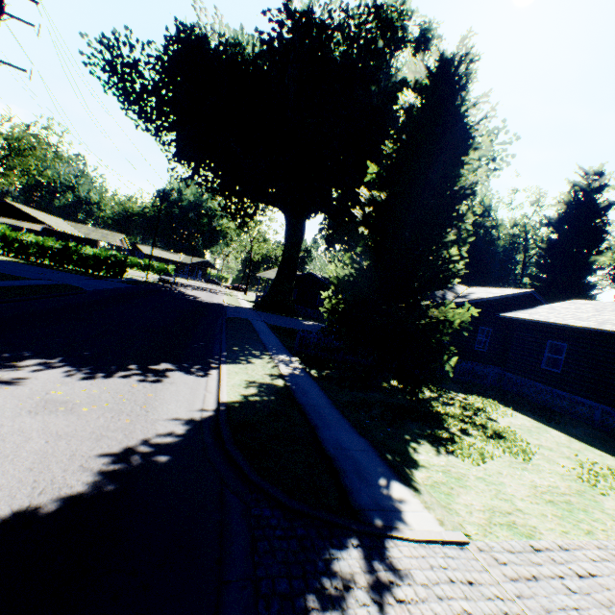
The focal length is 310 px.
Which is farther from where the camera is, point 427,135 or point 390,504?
point 427,135

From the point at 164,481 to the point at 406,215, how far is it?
10.8 metres

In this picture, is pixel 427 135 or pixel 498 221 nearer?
pixel 427 135

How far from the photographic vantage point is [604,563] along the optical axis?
4754 mm

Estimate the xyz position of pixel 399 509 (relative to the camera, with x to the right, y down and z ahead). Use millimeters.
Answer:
(1427, 3145, 4781)

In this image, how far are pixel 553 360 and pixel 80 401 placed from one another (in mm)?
24929

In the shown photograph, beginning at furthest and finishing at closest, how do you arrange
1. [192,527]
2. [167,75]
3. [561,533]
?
1. [167,75]
2. [561,533]
3. [192,527]

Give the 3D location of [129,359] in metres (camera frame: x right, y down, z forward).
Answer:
(-5.29, 1.55, 9.12)

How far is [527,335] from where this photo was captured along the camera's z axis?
60.5 ft

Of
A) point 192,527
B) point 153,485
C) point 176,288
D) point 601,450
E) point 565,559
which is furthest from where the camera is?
point 176,288

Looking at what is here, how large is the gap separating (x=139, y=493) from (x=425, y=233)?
35.7 ft

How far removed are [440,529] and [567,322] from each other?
625 inches

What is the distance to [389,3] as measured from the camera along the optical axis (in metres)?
34.8

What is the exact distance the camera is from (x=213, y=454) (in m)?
5.28

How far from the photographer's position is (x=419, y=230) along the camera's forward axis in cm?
1105

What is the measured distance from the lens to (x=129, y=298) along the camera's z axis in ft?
72.0

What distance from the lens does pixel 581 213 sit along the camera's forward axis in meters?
35.2

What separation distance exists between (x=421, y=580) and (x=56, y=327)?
1270cm

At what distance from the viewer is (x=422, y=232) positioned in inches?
470

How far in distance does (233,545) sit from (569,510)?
6.76m

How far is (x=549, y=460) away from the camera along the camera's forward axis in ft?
28.4

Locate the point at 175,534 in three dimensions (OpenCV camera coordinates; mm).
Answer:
(-1516, 2607, 3527)

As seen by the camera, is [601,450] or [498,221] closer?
[601,450]
